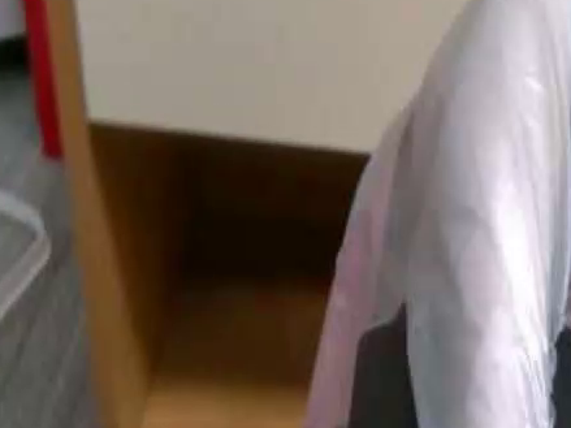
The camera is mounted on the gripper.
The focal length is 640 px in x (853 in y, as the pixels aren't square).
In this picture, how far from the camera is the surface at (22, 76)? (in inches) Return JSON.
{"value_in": 41.6}
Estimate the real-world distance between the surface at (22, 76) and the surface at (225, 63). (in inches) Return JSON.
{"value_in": 32.5}
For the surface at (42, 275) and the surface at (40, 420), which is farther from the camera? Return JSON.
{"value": "surface at (42, 275)"}
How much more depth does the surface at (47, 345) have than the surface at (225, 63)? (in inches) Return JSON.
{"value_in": 13.4}
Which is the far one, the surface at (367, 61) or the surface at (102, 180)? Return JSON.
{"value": "surface at (102, 180)"}
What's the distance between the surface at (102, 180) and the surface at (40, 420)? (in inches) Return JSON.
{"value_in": 11.6}
